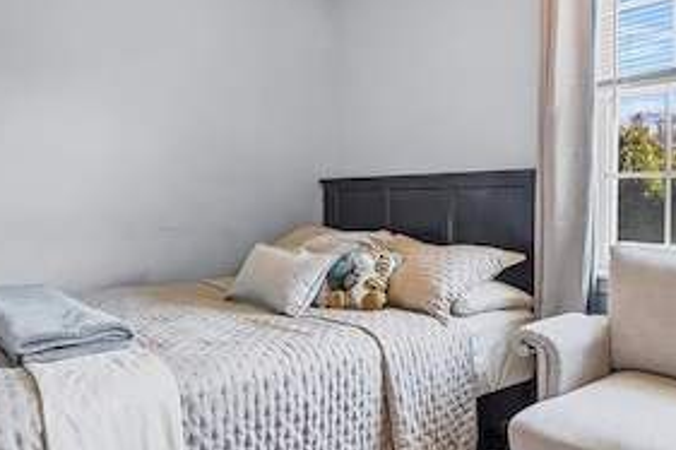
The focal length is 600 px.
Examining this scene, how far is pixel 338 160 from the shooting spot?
12.2 ft

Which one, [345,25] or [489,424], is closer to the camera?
[489,424]

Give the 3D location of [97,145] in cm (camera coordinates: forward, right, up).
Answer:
(289, -115, 39)

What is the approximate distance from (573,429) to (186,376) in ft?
3.30

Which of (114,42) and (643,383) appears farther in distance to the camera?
(114,42)

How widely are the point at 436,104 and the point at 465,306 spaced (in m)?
1.19

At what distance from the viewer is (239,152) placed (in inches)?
133

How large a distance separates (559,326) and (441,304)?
44 cm

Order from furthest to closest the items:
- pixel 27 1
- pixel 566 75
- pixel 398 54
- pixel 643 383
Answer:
pixel 398 54, pixel 27 1, pixel 566 75, pixel 643 383

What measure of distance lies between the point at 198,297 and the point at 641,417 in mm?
1751

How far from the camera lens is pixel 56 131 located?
277cm

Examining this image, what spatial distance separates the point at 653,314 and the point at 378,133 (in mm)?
1848

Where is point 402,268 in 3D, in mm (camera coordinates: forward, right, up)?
(2440, 268, -169)

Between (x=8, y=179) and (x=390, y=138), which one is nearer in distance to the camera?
(x=8, y=179)

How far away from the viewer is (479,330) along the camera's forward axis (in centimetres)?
220

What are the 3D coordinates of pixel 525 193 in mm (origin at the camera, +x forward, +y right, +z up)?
(2567, 816, 142)

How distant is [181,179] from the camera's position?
125 inches

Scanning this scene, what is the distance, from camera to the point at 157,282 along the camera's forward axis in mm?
3122

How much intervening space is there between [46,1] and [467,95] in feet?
6.58

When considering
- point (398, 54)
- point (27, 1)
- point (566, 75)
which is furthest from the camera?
point (398, 54)

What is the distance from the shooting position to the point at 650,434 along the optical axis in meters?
1.48

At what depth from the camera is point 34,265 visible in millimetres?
2749

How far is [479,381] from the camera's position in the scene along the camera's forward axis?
7.09ft
